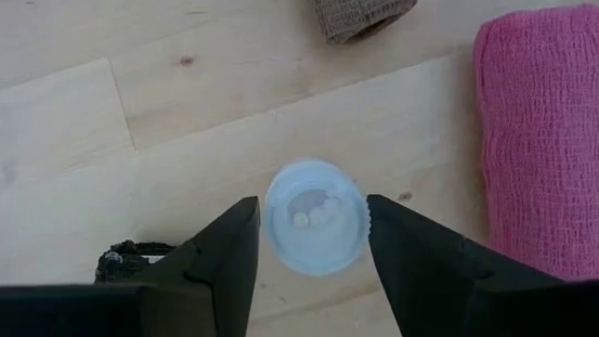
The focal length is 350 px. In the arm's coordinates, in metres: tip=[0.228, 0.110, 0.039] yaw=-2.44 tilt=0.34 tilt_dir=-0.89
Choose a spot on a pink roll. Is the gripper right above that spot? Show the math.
Pink roll: pixel (547, 132)
Going straight down, the gripper lands at: (313, 207)
Error right in the picture ≈ 0.085 m
Error up in the picture ≈ 0.023 m
Picture right, in the arm's axes = (cos(yaw), sin(yaw)) = (cos(-2.44), sin(-2.44)) = (-0.764, -0.645)
Picture up, in the arm's axes = (-sin(yaw), cos(yaw)) = (0.645, -0.764)
Move = error right × picture right + error up × picture up = 0.085 × (-0.764, -0.645) + 0.023 × (0.645, -0.764) = (-0.050, -0.072) m
New position = tip + move = (0.228, 0.110) + (-0.050, -0.072) = (0.178, 0.038) m
Length of the move = √((-0.050)² + (-0.072)²) = 0.088 m
Lined up (within 0.02 m)? 0.088 ≥ 0.02, so no
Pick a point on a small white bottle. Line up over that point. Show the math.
Small white bottle: pixel (313, 216)
Going straight down, the gripper lands at: (313, 207)
Error right in the picture ≈ -0.001 m
Error up in the picture ≈ -0.002 m
Picture right, in the arm's axes = (cos(yaw), sin(yaw)) = (cos(-2.44), sin(-2.44)) = (-0.764, -0.645)
Picture up, in the arm's axes = (-sin(yaw), cos(yaw)) = (0.645, -0.764)
Move = error right × picture right + error up × picture up = -0.001 × (-0.764, -0.645) + (-0.002) × (0.645, -0.764) = (-0.001, 0.002) m
New position = tip + move = (0.228, 0.110) + (-0.001, 0.002) = (0.227, 0.112) m
Length of the move = √((-0.001)² + 0.002²) = 0.002 m
Already lined up (within 0.02 m)? 0.002 < 0.02, so yes
